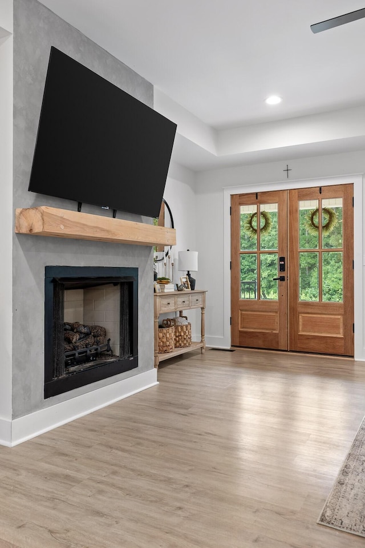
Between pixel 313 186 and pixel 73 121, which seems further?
pixel 313 186

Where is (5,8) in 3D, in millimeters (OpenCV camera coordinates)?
(-985, -1474, 2402)

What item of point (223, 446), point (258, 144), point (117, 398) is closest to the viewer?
point (223, 446)

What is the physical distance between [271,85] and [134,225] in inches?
74.7

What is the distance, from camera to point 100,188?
303cm

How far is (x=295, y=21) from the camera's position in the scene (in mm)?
2920

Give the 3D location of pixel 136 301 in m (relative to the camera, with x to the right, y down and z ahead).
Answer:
(-0.39, 0.23, 3.60)

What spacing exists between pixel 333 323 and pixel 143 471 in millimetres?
3562

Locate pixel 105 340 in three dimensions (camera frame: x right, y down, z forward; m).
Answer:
(-0.63, 0.54, 3.52)

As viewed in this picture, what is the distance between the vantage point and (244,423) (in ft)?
9.12

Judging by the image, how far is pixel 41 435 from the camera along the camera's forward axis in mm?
2572

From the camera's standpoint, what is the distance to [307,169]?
5207mm

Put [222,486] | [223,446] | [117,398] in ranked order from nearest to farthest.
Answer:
[222,486] → [223,446] → [117,398]

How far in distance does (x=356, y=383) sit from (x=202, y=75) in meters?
3.00

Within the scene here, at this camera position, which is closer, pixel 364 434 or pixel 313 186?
pixel 364 434

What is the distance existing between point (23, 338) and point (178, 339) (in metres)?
2.53

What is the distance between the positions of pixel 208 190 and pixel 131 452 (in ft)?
13.6

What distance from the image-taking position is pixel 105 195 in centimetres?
310

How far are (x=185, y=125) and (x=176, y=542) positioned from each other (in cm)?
378

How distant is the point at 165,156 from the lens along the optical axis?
367 cm

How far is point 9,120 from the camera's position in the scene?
8.05 feet

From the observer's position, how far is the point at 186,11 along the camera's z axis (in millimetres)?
2781
